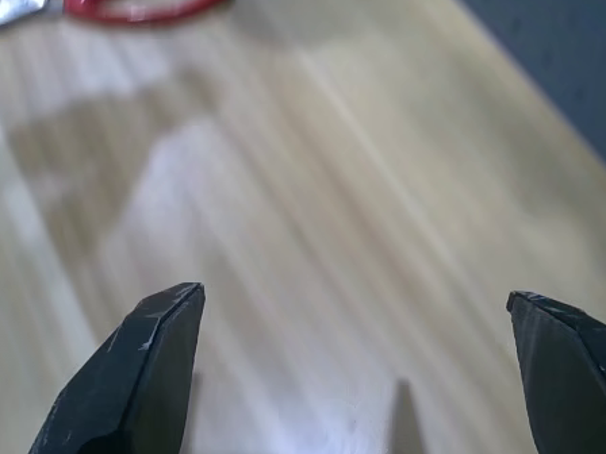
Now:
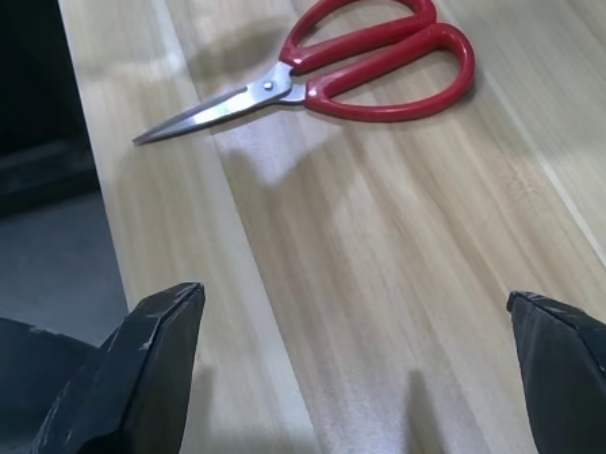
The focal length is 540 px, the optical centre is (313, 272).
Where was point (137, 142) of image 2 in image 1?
out of view
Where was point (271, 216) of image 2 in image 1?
[33, 121]
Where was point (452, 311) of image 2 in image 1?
[215, 188]
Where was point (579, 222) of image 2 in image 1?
[334, 101]
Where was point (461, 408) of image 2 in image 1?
[225, 270]
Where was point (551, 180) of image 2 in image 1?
[308, 67]
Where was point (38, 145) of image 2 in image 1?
out of view
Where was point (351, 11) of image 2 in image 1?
out of view
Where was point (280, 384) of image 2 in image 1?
[46, 271]
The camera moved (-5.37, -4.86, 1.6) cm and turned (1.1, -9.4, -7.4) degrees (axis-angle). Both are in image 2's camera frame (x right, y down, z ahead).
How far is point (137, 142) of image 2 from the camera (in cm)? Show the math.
Match in image 1: out of view, so can't triangulate
Estimated depth ≈ 24.4 cm
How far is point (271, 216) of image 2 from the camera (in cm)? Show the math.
Match in image 1: (33, 121)
Lens distortion: small
Corrected for the turn = (33, 121) rotated by (-1.1, 9.4, 7.4) degrees = (157, 114)
Shift in x = 157 − 271 = -114 px
Pixels from centre = 157 − 313 = -156 px
Depth = (focal length × move right − pixels from centre × move ahead) / shift = (540 × (-5.37) − (-156) × 1.6) / (-114) = (-2899.8 − (-249.6)) / (-114) = -2650.2 / (-114) = 23.2 cm
